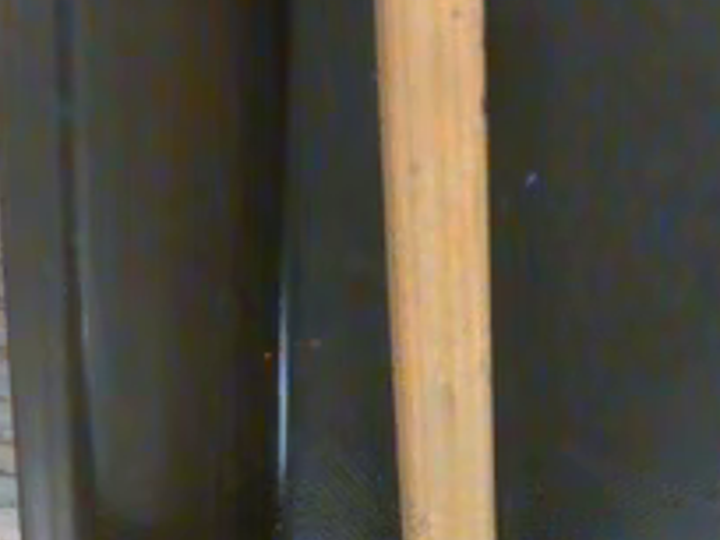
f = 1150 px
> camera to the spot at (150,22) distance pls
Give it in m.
about 0.077 m
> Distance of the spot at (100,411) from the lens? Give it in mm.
about 82 mm
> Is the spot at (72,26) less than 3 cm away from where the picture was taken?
nope
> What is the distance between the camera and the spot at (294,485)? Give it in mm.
about 88 mm
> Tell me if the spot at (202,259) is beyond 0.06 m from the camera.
yep
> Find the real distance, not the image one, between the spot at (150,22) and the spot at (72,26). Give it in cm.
about 0.5 cm
